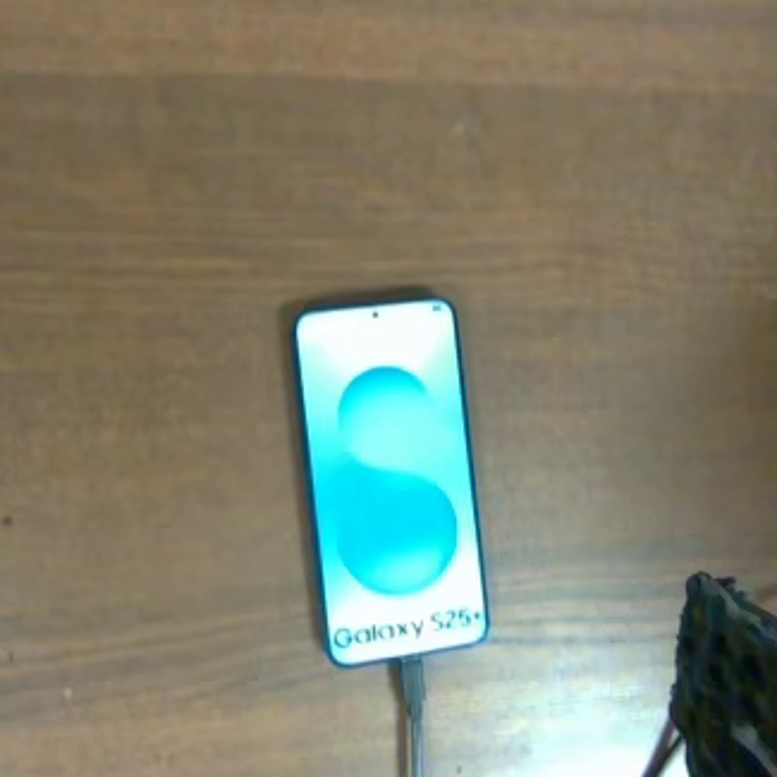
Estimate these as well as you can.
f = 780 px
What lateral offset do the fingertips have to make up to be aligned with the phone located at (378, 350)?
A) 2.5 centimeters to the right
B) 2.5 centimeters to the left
A
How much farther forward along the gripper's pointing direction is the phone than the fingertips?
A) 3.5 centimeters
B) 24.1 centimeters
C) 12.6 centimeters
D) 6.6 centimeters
B
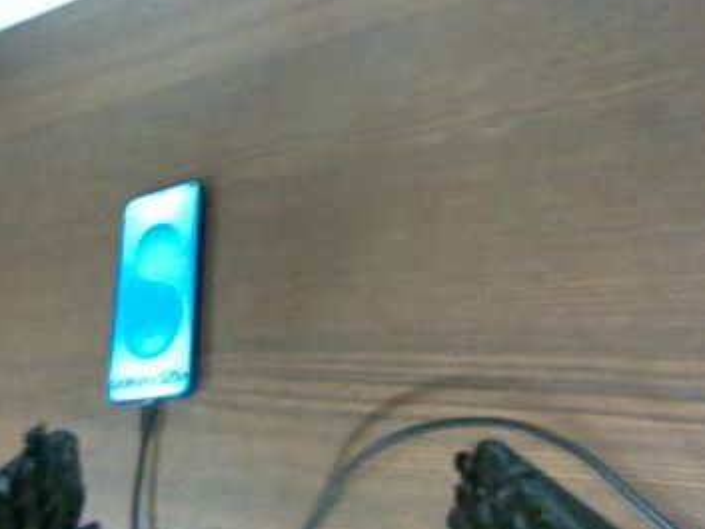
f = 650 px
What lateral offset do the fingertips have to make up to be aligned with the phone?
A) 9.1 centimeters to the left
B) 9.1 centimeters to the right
A
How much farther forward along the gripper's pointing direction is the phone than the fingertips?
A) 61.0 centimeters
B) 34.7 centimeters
B
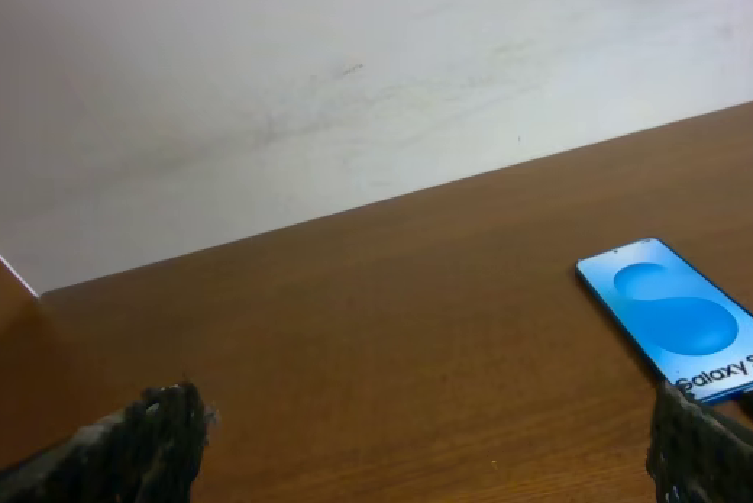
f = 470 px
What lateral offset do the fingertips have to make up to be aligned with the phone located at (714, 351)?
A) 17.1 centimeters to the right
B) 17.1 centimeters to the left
A
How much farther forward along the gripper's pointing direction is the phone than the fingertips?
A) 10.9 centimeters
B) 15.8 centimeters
B
